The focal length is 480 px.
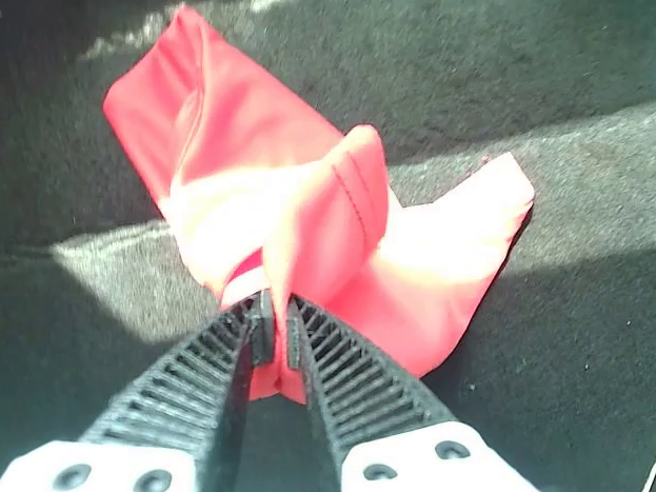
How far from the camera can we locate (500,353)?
293 millimetres

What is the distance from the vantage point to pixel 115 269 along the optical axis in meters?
0.297

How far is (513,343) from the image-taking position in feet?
0.960

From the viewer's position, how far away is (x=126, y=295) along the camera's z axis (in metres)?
0.297

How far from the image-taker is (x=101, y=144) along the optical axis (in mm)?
294

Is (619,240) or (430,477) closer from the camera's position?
(430,477)

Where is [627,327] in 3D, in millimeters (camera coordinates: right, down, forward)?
(180, 49, 293)

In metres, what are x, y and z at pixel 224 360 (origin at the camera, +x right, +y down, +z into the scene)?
(-0.023, 0.025, 0.105)

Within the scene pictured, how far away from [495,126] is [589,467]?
21.3 centimetres

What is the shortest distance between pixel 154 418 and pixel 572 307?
272mm

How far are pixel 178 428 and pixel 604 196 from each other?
28.7 centimetres

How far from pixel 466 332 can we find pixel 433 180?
0.094 meters

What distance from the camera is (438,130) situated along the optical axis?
28.9 centimetres

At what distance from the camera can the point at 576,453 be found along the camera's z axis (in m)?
0.296

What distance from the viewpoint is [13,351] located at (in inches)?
11.80

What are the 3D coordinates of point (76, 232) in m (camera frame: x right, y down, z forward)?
(-0.156, -0.009, 0.295)

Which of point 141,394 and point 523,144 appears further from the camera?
point 523,144

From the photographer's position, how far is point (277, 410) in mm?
300

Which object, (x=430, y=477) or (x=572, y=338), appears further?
(x=572, y=338)

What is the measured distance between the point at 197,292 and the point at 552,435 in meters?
0.233

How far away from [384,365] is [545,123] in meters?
0.242
